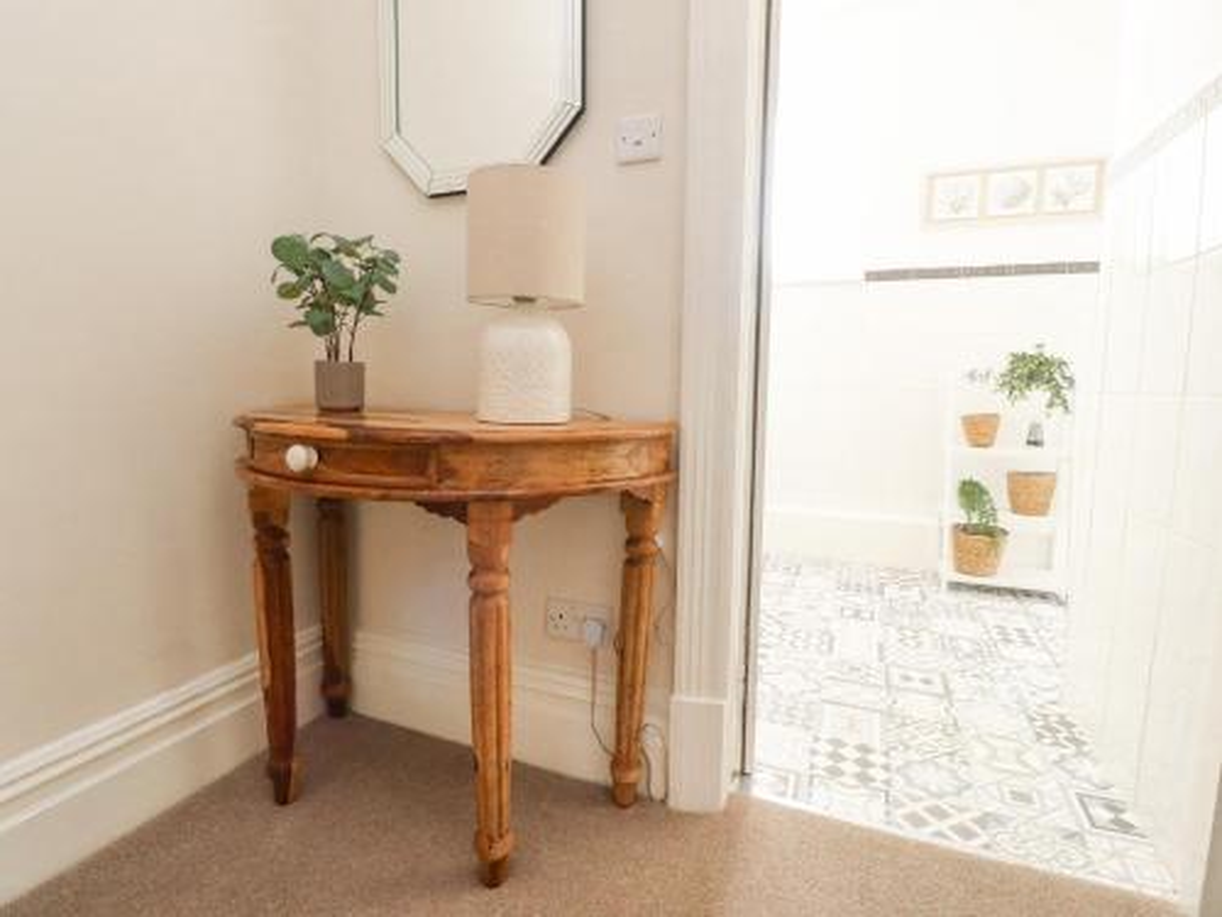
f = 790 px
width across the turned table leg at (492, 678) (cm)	5.7
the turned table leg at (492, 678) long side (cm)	63.2
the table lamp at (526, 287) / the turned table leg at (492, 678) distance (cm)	66.0
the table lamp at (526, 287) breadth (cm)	20.2
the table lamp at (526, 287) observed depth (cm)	134.0
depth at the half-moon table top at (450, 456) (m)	1.249
